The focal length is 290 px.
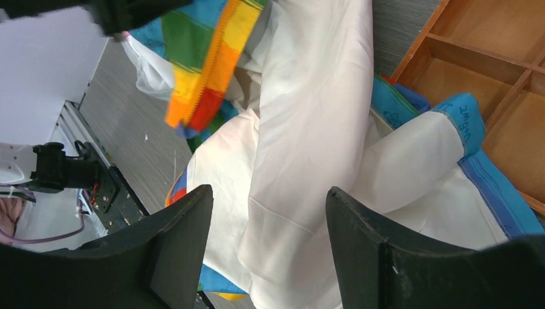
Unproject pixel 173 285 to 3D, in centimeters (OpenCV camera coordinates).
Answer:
(-3.2, 4.2, 9.3)

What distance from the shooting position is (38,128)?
800mm

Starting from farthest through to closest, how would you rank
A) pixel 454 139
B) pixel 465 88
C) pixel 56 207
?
pixel 56 207
pixel 465 88
pixel 454 139

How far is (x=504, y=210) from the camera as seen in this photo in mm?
205

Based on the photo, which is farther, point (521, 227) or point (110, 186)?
point (110, 186)

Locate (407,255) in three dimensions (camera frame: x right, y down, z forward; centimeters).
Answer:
(2.9, 2.1, 6.1)

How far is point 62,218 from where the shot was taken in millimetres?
719

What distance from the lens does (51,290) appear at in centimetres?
4.6

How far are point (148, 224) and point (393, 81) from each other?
0.249 m

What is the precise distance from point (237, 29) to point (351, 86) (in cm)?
16.9

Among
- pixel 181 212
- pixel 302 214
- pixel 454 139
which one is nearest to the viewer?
pixel 181 212

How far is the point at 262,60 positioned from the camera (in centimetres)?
32.5

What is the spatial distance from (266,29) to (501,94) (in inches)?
9.38

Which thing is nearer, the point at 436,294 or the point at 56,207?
the point at 436,294

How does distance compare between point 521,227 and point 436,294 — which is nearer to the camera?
point 436,294

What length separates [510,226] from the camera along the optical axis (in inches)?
8.06

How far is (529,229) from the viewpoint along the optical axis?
0.201 metres

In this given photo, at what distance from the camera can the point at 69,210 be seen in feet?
2.304

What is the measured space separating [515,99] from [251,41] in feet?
0.850

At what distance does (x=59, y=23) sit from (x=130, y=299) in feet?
2.898

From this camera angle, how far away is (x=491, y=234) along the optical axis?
0.695 feet

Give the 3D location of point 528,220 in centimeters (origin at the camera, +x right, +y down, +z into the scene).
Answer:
(18.1, 4.7, 20.1)

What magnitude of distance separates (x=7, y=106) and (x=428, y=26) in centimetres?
93.7
